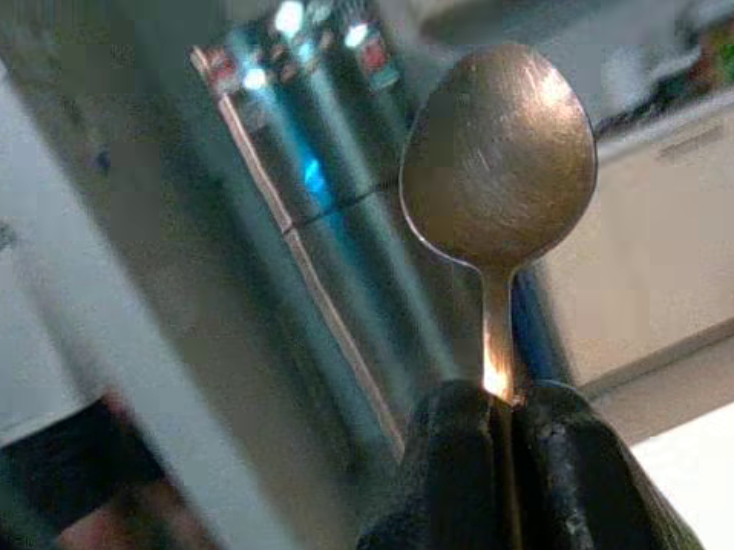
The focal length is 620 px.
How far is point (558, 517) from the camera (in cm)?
6.5
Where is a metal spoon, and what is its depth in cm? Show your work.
Position in the image: (501, 150)
Edge pixels: (398, 184), (561, 240)
Apparent span = √((561 - 398)² + (240 - 184)²) = 172 px
True span ≈ 3.7 cm
Distance from the camera = focal length × true span / apparent span = 620 × 3.7 / 172 = 13.3 cm
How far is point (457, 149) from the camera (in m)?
0.131
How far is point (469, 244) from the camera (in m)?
0.128
